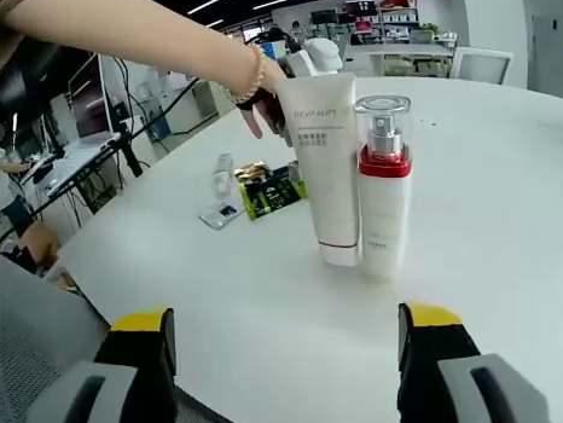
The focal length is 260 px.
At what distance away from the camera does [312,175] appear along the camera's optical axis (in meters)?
0.202

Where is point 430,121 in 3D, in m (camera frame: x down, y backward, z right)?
(-0.201, -0.482, 0.340)

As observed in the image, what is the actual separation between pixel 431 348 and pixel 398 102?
0.148m

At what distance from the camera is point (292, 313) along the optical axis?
22.8 centimetres

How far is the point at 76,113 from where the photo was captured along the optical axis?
0.618m

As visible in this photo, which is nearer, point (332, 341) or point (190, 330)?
point (332, 341)

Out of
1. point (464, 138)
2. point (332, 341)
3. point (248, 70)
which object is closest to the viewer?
point (332, 341)

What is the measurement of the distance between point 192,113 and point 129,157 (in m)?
3.086

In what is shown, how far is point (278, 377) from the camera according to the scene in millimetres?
180

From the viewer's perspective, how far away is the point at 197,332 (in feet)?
0.756

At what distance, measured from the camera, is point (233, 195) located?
1.391ft

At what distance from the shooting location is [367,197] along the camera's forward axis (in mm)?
181

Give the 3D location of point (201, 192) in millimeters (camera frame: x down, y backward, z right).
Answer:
(-34, -462, -151)

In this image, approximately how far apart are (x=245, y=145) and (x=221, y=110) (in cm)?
265.5

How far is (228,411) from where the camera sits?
160 millimetres

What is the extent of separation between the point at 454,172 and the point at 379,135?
0.265 metres

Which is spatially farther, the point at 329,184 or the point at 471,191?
the point at 471,191

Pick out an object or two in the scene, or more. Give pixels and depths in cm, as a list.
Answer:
- upright tube [323,167]: 19.3 cm
